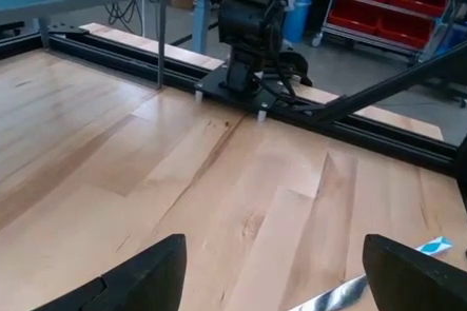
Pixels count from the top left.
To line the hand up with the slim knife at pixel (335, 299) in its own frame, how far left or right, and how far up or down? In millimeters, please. It's 68 mm right and 135 mm down in the gripper's frame.
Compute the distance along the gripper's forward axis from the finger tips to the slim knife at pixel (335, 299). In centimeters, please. Around 15.3 cm to go.
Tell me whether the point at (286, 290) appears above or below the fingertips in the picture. In the picture, the point at (286, 290) is below the fingertips.
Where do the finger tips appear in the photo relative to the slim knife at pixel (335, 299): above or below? The finger tips appear above the slim knife at pixel (335, 299) in the photo.
